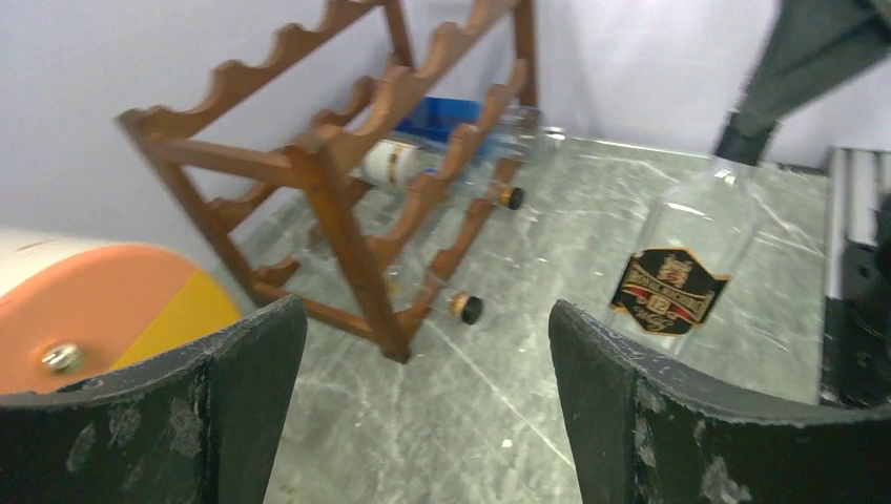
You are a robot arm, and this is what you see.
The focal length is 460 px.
**From the point of view of a person staring straight into this camera, is the bottle located at (703, 219) toward their right or left?**
Left.

**Imagine wiping the image blank with a sideways stroke beginning at the left border. Does the rack located at (310, 165) vanish ahead of the centre point?**
Yes.

**Which side should I shove the rack located at (310, 165) from, left or right, so it slides out of the frame across the closer side edge?**
Right.

